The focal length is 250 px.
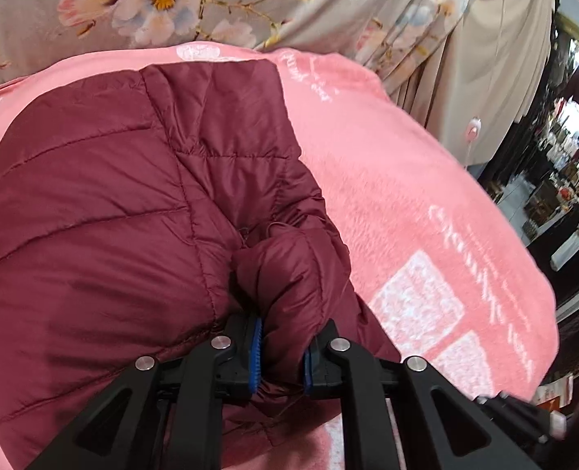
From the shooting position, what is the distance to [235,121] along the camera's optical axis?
0.415 feet

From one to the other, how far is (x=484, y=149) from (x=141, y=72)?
1199 mm

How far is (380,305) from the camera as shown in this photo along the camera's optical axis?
0.190m

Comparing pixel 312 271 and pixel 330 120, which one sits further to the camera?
pixel 330 120

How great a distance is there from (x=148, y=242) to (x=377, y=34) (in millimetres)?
844

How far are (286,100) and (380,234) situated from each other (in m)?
0.298

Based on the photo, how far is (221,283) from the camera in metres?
0.110

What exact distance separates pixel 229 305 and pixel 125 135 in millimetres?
105

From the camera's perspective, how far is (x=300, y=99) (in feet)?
1.368

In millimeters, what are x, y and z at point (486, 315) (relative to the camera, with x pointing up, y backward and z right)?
(-95, -214, 229)

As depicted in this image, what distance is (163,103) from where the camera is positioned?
0.121 metres

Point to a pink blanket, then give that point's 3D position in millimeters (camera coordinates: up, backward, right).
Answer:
(403, 209), at (30, -280, 138)

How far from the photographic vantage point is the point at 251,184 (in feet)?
0.402

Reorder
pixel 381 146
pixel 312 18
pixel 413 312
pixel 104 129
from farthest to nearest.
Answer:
pixel 312 18, pixel 381 146, pixel 413 312, pixel 104 129

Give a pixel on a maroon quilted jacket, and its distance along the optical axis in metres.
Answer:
(97, 231), 0.090 metres

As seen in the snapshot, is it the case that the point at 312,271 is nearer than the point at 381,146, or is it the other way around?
the point at 312,271

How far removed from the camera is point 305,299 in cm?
8.8

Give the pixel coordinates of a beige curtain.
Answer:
(485, 67)

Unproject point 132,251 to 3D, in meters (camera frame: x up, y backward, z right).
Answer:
(-0.007, -0.095, -0.069)

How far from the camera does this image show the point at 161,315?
3.75 inches
